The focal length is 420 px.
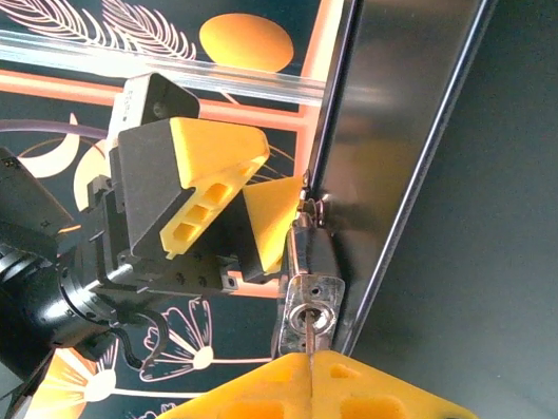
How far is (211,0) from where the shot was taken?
0.72 meters

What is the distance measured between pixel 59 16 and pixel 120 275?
782 millimetres

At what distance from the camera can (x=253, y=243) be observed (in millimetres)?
251

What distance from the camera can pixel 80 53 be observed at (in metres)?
0.84

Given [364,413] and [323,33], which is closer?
[364,413]

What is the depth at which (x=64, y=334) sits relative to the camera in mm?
260

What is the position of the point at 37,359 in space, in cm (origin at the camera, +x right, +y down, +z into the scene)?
(-14.9, 9.3, 26.0)

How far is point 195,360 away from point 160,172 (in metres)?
0.62

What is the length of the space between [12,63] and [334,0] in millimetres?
633

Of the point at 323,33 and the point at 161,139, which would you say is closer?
the point at 161,139

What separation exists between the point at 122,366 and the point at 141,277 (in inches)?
23.78

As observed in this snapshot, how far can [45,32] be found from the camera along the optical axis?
823 millimetres

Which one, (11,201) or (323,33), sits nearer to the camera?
(11,201)

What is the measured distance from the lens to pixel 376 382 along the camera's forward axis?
0.07 m

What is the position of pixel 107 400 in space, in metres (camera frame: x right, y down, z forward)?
(-0.284, 0.316, 0.690)

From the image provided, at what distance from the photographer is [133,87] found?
0.861 feet

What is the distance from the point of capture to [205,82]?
0.87 metres

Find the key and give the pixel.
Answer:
(311, 344)

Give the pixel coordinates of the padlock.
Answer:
(311, 288)
